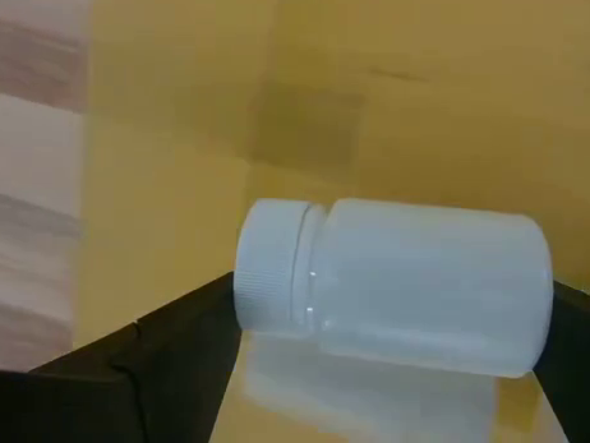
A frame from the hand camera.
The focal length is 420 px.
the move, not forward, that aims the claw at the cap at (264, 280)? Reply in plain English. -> That's 2.7 cm to the left and 1.0 cm up.
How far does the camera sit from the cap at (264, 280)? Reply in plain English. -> The camera is 9.2 cm from the cap at (264, 280).
